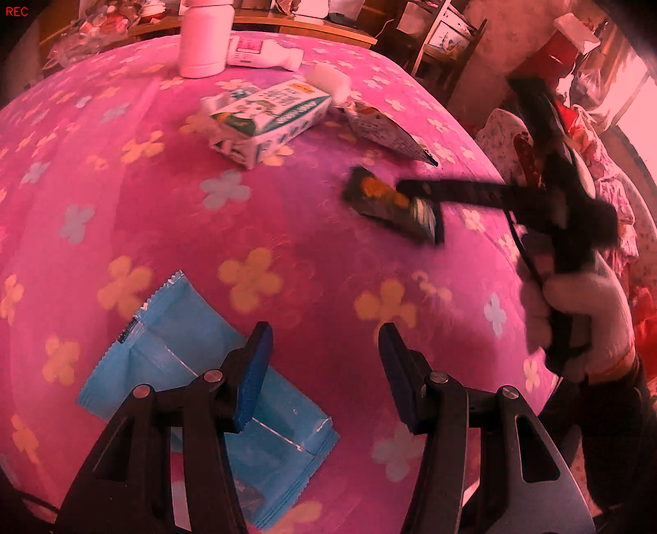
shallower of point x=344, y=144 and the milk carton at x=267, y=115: milk carton at x=267, y=115
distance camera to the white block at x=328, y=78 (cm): 20.6
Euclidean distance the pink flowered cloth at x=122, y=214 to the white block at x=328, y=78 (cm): 22.7
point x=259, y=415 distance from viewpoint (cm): 10.8
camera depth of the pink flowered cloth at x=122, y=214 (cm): 13.6
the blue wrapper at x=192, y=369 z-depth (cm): 10.7
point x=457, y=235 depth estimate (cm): 22.6
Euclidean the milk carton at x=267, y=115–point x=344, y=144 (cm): 9.6
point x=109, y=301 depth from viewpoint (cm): 11.1
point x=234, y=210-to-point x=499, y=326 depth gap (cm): 2.9
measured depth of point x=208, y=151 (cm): 18.2
